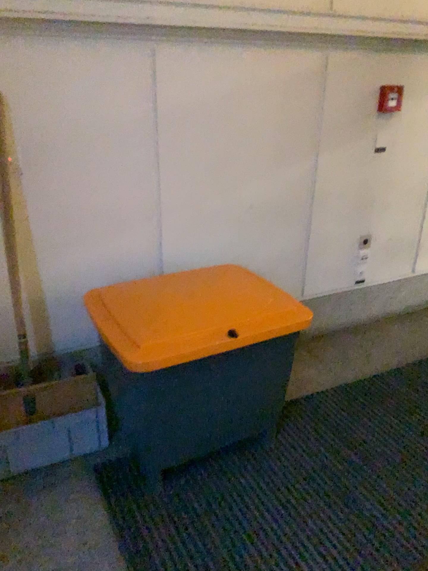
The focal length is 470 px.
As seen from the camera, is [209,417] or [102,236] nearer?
[209,417]

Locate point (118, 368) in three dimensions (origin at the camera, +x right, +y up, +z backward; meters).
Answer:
(-0.35, -0.33, -1.74)

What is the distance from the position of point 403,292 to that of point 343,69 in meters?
1.57

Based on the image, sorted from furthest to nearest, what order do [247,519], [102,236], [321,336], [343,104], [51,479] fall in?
[321,336], [343,104], [102,236], [51,479], [247,519]

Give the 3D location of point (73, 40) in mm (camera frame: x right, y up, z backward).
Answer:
(-539, 923, -1829)

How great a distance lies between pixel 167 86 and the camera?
2.06 metres

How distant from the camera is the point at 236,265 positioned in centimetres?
254

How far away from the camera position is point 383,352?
9.45ft

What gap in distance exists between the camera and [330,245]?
2.85 metres

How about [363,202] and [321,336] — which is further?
[321,336]

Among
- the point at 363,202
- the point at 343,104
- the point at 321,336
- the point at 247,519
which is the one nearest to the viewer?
the point at 247,519

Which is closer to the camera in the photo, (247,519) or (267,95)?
(247,519)

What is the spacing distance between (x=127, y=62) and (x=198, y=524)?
1.83 meters

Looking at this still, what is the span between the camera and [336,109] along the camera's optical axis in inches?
98.7

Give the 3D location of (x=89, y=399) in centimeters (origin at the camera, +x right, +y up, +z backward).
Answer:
(-55, -53, -211)

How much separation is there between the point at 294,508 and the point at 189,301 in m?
0.91

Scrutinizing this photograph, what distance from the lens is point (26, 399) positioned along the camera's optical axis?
2008 mm

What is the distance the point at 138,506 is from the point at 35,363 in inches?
30.3

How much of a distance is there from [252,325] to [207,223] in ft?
2.64

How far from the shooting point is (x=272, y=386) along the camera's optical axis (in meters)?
1.94

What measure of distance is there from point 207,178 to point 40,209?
2.61 ft

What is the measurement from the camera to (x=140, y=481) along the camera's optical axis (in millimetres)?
1923

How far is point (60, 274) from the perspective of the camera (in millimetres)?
2154
